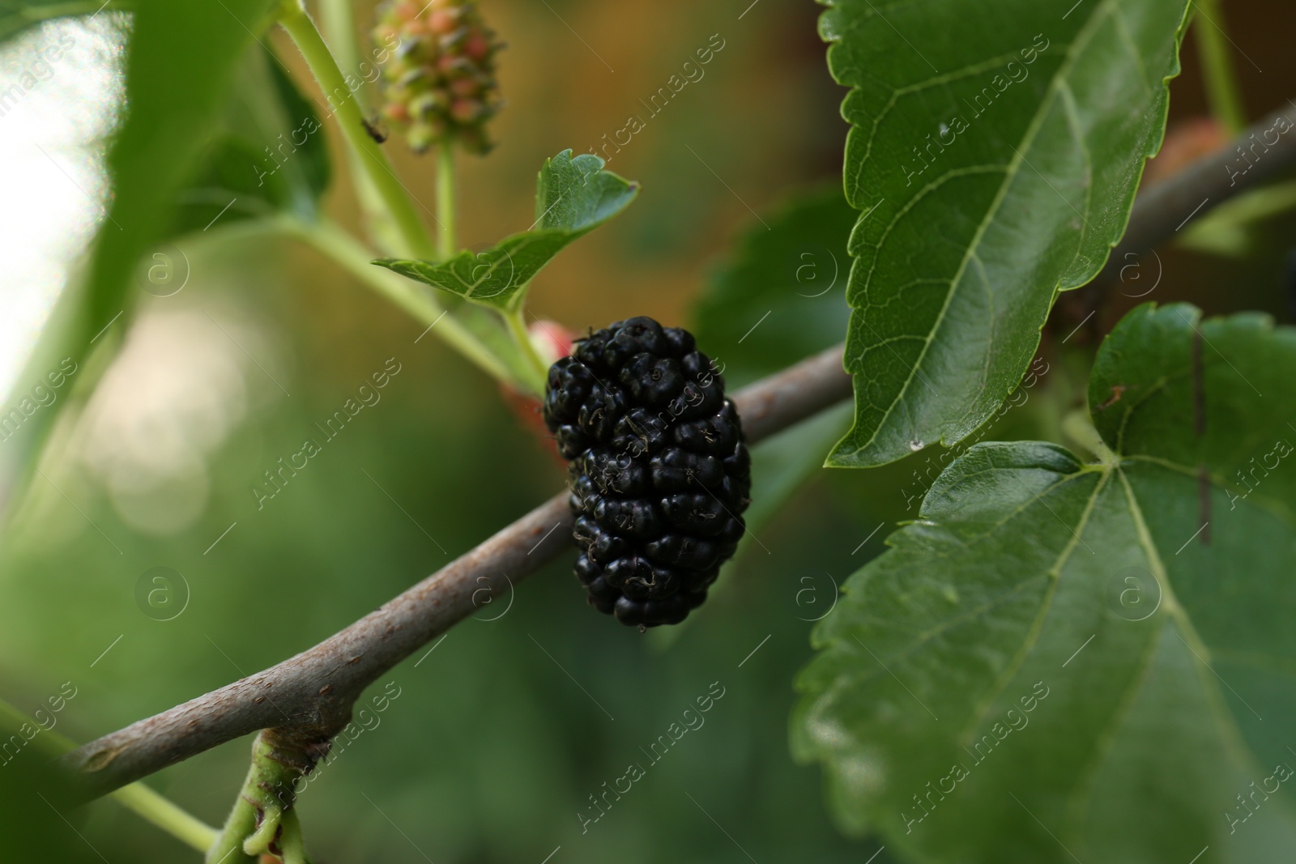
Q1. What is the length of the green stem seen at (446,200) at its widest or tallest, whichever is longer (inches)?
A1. The longest side of the green stem seen at (446,200) is approximately 0.4 inches.

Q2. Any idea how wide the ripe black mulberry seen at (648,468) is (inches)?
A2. Measured across, the ripe black mulberry seen at (648,468) comes to 0.5 inches.

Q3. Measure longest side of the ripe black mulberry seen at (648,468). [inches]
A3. Based on the photo, the length of the ripe black mulberry seen at (648,468) is estimated at 0.9 inches.

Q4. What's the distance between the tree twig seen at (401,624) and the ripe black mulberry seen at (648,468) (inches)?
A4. The tree twig seen at (401,624) and the ripe black mulberry seen at (648,468) sit about 0.8 inches from each other.

